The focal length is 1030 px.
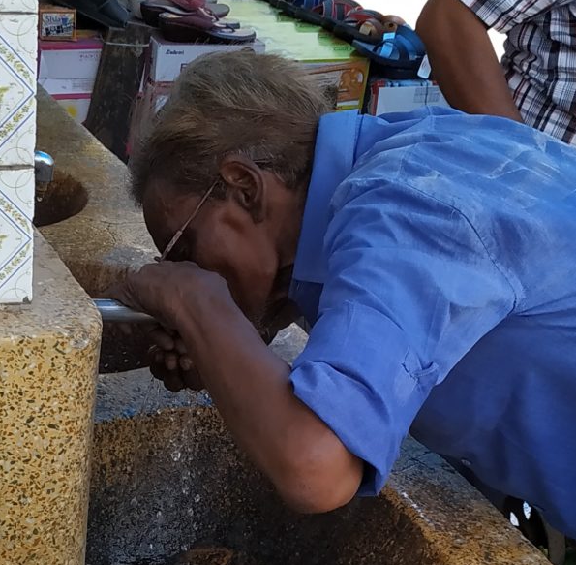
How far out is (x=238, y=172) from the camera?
1.38 m

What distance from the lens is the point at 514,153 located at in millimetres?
1321

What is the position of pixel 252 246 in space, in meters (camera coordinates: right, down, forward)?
(-0.05, -0.05, 1.42)

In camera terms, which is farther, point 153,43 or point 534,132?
point 153,43

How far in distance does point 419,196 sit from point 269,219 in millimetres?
286

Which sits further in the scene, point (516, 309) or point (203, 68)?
point (203, 68)

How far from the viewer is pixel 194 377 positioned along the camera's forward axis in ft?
4.98

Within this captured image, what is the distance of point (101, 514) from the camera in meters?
1.65

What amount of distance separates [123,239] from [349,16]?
2197 millimetres

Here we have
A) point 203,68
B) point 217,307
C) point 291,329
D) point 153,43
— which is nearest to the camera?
point 217,307

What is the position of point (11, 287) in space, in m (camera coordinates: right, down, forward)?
(-0.31, 0.01, 1.12)

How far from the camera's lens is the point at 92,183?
7.55ft

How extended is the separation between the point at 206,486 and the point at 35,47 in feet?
2.98

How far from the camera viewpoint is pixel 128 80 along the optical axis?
3.63 meters

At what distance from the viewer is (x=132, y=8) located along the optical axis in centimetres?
378

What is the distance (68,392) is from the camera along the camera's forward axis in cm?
113

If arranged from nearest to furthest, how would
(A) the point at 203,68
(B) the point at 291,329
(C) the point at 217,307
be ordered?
(C) the point at 217,307
(A) the point at 203,68
(B) the point at 291,329

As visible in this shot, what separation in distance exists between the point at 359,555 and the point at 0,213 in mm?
760

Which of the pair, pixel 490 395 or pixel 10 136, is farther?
pixel 490 395

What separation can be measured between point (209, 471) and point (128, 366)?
39 centimetres

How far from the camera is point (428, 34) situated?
2.25 metres

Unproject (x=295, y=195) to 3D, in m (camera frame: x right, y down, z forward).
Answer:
(0.01, -0.12, 1.42)

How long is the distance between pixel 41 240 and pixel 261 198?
0.30 meters
